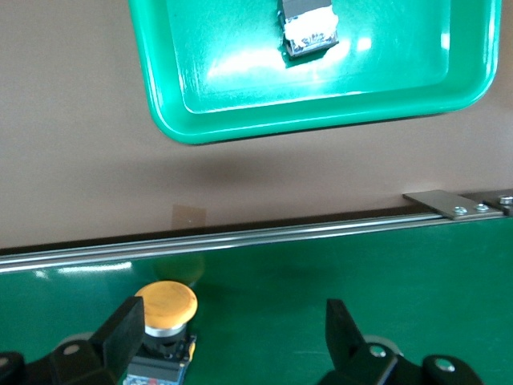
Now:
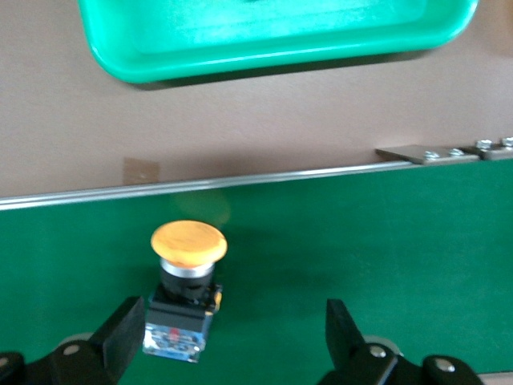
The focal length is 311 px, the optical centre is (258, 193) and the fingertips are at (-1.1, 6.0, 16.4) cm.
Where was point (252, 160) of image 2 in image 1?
[289, 205]
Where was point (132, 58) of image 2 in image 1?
[187, 122]
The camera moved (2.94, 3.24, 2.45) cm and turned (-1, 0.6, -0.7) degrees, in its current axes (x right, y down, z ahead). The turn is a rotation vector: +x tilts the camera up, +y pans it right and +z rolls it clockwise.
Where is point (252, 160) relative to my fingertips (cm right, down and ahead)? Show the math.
In image 1: (289, 205)
Lens distortion: small
Without the rotation = (289, 205) rotated by (1, -0.6, 0.7) degrees = (286, 200)
Parallax in y = 200 - 160 = 40 px
Pixels from centre = 200 - 193 = 7 px
Depth = (focal length × move down - pixels from centre × move ahead) / parallax = (311 × 3.24 - 7 × 2.45) / 40 = (1007.64 - 17.15) / 40 = 990.49 / 40 = 24.8 cm
Right of the camera = (x - centre x) × depth / focal length = (252 - 258) × 24.8 / 311 = -0.5 cm
Down from the camera = (y - centre y) × depth / focal length = (160 - 193) × 24.8 / 311 = -2.6 cm
Offset = (right, down, depth) - fingertips = (-0.5, -2.6, 24.8) - (-1.1, 6.0, 16.4) = (0.6, -8.6, 8.4) cm
If I closed now, would that point be between the fingertips? no
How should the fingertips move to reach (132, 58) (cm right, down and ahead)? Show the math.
In image 1: (187, 122)
Lens distortion: small
Without the rotation = (187, 122) rotated by (1, -0.6, 0.7) degrees = (184, 115)
Parallax in y = 115 - 58 = 57 px
Pixels from centre = 115 - 193 = -78 px
Depth = (focal length × move down - pixels from centre × move ahead) / parallax = (311 × 3.24 - (-78) × 2.45) / 57 = (1007.64 - (-191.1)) / 57 = 1198.74 / 57 = 21.0 cm
Right of the camera = (x - centre x) × depth / focal length = (132 - 258) × 21.0 / 311 = -8.5 cm
Down from the camera = (y - centre y) × depth / focal length = (58 - 193) × 21.0 / 311 = -9.1 cm
Offset = (right, down, depth) - fingertips = (-8.5, -9.1, 21.0) - (-1.1, 6.0, 16.4) = (-7.4, -15.1, 4.6) cm
If I closed now, would that point be between the fingertips? no
